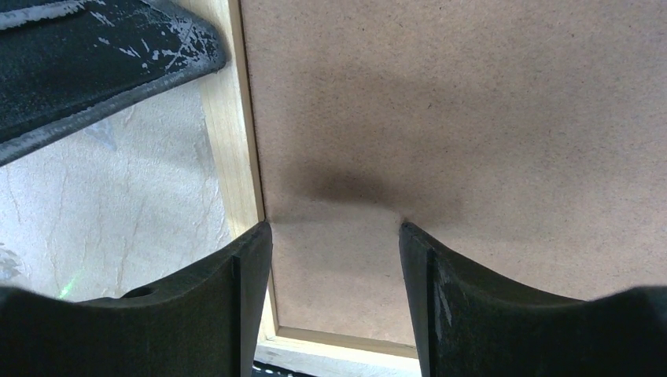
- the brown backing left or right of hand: right
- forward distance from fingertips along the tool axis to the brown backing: 0.014 m
